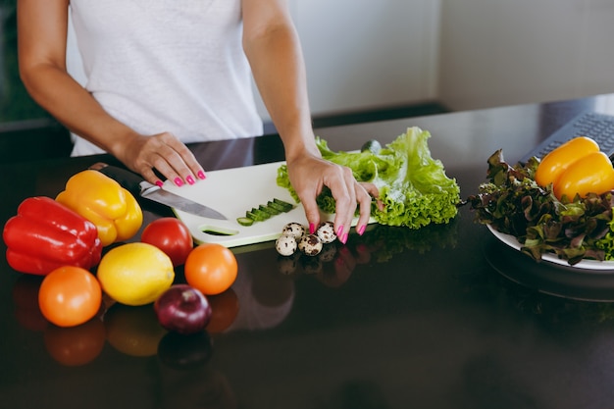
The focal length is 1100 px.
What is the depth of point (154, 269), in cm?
123.9
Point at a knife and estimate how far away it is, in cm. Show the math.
Position in the image: (155, 191)
Opposite edges: (90, 166), (227, 219)
Size in pixels = √((227 - 90)² + (219 - 166)²) = 147 px
Physical size ≈ 20.4 cm
Distance from the camera = focal length × physical size / size in pixels = 1100 × 20.4 / 147 = 152.7 cm
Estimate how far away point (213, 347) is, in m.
1.180
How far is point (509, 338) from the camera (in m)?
1.181
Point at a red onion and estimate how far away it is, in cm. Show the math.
Position in the image: (182, 309)
Opposite edges: (155, 301), (210, 317)
Size in pixels = √((210 - 155)² + (317 - 301)²) = 57 px
Physical size ≈ 6.1 cm
Distance from the camera = focal length × physical size / size in pixels = 1100 × 6.1 / 57 = 117.7 cm
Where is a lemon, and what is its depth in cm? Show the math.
Position in the image: (135, 274)
Opposite edges: (97, 275), (174, 272)
Size in pixels = √((174 - 97)² + (275 - 272)²) = 77 px
Physical size ≈ 8.6 cm
Distance from the camera = focal length × physical size / size in pixels = 1100 × 8.6 / 77 = 122.9 cm
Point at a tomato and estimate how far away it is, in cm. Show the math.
Position in the image: (70, 296)
Opposite edges: (38, 305), (100, 287)
Size in pixels = √((100 - 38)² + (305 - 287)²) = 65 px
Physical size ≈ 7.1 cm
Distance from the camera = focal length × physical size / size in pixels = 1100 × 7.1 / 65 = 120.2 cm
